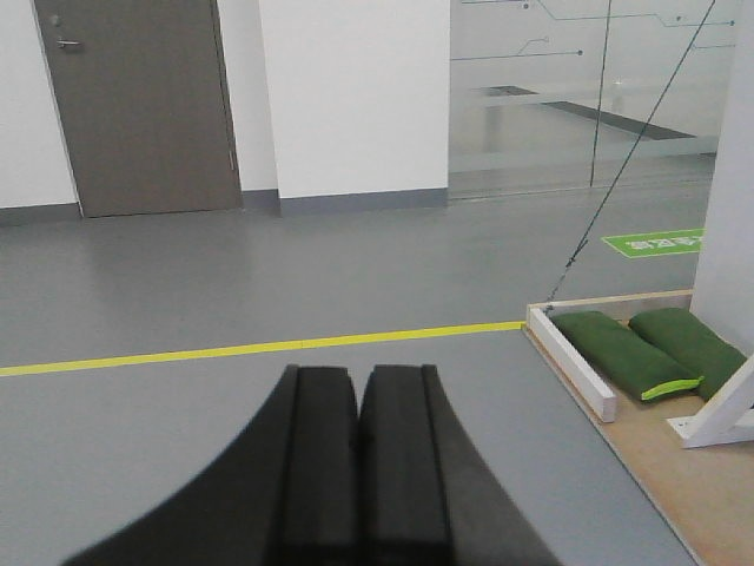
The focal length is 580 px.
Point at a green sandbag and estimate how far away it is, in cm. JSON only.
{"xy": [642, 370], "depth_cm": 152.4}
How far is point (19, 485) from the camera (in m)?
1.384
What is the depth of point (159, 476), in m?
1.386
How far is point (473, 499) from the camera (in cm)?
8.8
